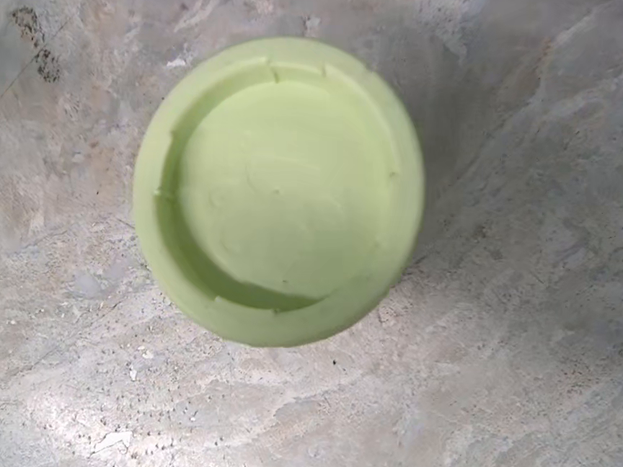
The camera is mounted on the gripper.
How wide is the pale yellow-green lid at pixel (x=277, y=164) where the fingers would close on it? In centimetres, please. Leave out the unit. 8.0
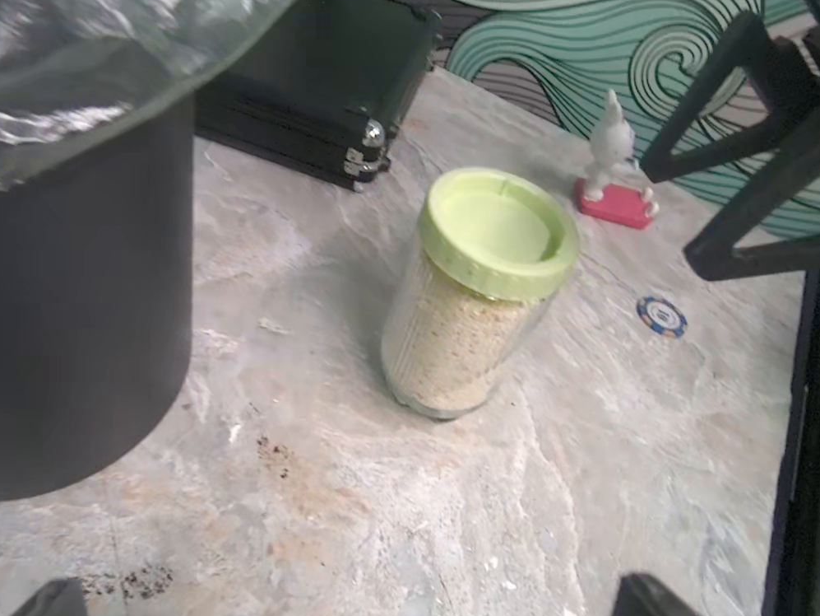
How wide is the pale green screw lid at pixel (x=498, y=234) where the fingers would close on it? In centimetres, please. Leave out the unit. 7.6
